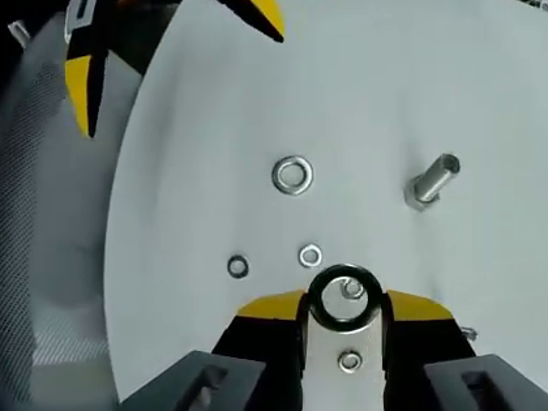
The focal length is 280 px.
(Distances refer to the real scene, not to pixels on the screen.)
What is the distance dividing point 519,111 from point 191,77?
1.354 ft

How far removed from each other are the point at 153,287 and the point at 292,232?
13.8 centimetres

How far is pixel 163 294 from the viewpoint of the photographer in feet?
0.74

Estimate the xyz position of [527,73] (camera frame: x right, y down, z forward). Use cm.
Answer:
(36.5, -19.0, 24.2)

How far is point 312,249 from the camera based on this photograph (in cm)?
22.0

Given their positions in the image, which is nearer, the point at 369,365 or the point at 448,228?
the point at 369,365

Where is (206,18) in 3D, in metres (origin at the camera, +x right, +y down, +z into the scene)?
(-0.115, -0.264, 0.333)

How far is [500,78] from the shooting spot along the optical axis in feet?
0.80

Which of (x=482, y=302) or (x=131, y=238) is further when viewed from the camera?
(x=131, y=238)

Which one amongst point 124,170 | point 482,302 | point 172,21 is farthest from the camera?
point 172,21

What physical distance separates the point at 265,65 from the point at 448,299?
30.1 cm

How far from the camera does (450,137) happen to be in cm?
23.1

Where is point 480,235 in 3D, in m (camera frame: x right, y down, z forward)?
(0.183, 0.033, 0.199)

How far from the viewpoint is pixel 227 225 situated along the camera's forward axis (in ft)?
0.77

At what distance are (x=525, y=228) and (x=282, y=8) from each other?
16.33 inches

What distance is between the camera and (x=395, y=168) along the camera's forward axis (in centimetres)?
22.9

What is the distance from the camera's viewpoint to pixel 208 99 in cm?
28.0

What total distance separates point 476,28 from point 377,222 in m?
0.37

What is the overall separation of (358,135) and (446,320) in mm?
204

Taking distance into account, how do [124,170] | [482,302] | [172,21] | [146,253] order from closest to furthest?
[482,302], [146,253], [124,170], [172,21]

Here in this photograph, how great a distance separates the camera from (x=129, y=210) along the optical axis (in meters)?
0.25

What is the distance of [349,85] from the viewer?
26.3cm
